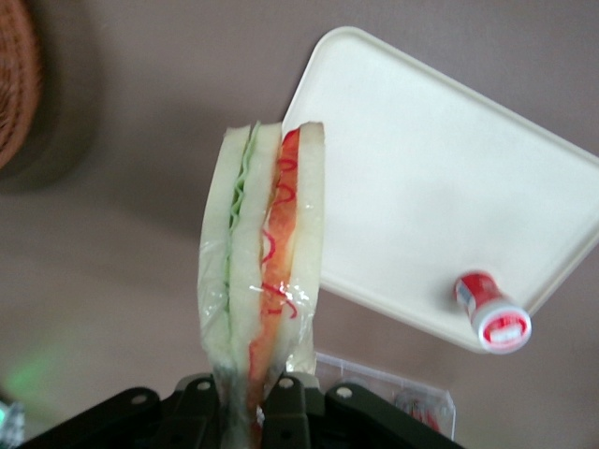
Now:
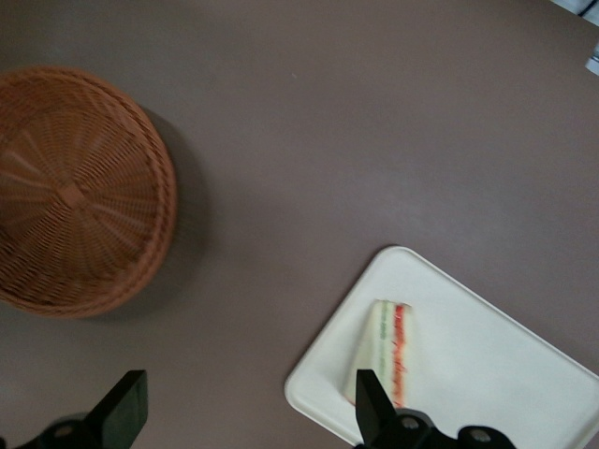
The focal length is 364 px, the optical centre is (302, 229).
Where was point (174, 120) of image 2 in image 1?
out of view
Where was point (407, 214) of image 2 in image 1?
out of view
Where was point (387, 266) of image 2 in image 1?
[329, 63]
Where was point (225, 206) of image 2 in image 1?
[108, 20]
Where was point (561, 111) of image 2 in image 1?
out of view
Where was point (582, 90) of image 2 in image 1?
out of view
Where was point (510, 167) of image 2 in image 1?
out of view
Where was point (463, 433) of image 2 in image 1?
on the gripper
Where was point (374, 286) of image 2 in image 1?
[319, 97]
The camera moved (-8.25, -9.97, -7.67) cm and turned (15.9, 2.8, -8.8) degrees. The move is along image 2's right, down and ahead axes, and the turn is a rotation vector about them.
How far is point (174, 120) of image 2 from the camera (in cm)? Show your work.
In image 1: out of view, so can't triangulate
Depth ≈ 45.8 cm
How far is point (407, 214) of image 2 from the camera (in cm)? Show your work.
In image 1: out of view, so can't triangulate
Depth ≈ 46.1 cm
